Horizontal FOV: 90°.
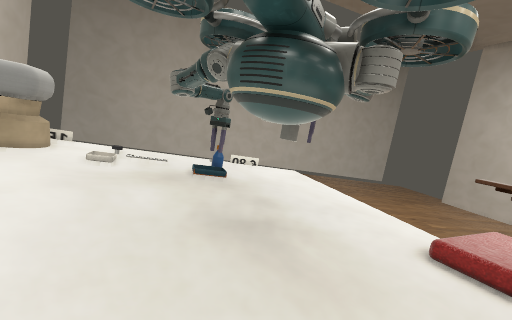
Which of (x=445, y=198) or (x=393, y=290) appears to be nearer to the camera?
(x=393, y=290)

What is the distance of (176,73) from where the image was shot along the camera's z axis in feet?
2.822

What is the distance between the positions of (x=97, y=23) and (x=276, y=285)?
730.2 centimetres

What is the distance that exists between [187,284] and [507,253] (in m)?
0.706

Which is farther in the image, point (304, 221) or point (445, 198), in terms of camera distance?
point (445, 198)

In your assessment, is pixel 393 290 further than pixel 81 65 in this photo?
No

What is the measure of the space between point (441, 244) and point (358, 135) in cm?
846.5

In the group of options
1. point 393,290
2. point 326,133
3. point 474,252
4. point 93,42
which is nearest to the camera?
point 393,290

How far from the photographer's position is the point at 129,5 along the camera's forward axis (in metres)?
5.944

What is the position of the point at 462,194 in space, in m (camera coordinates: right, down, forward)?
(5.028, 0.840, 6.258)

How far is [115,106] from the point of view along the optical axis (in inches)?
244.05

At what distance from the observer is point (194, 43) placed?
6495 mm

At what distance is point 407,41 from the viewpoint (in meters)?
0.580

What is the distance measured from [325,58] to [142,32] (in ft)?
22.603

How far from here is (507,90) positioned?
18.641 ft

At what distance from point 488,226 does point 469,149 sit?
2.239 meters

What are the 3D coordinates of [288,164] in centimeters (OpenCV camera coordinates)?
(99.4, 13.8, 785.8)

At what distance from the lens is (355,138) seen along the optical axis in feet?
27.685

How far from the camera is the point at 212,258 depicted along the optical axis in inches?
16.97

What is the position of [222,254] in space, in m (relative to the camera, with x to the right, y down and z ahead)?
(-0.059, 0.165, 0.450)

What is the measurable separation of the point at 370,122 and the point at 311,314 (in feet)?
29.844

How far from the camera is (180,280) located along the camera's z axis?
35.8 cm

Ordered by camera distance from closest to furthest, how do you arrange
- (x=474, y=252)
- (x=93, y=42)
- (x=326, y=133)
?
(x=474, y=252) → (x=93, y=42) → (x=326, y=133)
